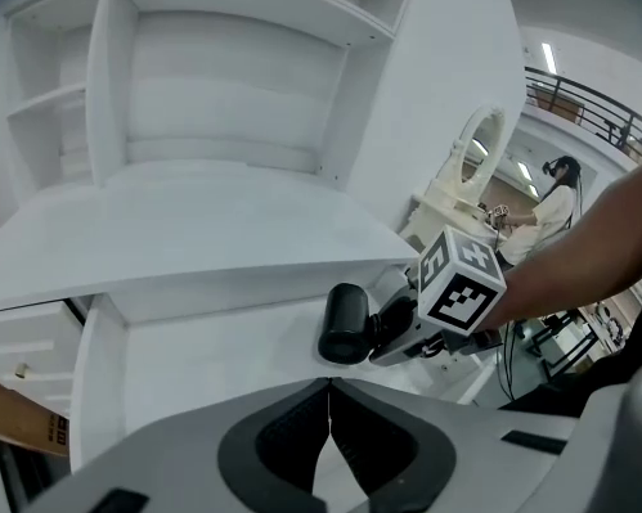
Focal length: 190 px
Query: How far from the camera would you say the point at (466, 216) is?
[A] 4.521 metres
[B] 1.233 metres
[C] 2.361 metres
[D] 8.659 metres
Result: B
Query: From where this photo was taken, how far away is the point at (311, 341)?
[A] 0.162 metres
[B] 0.082 metres
[C] 0.318 metres
Result: C
Query: Let me know the depth of the point at (193, 207).
[A] 0.155 metres
[B] 0.328 metres
Result: B
Query: How far do you reckon the point at (366, 230) is from the point at (193, 207)?
[A] 0.767 metres
[B] 1.128 metres
[C] 0.522 metres
[D] 0.355 metres
Result: D
Query: How far is the point at (254, 237) from where the picture was taken?
[A] 0.297 metres
[B] 0.146 metres
[C] 0.602 metres
[D] 0.072 metres
Result: A
Query: ok so the point at (366, 230) and the point at (380, 180), which one is further away from the camera in this shot
[A] the point at (380, 180)
[B] the point at (366, 230)
Result: A
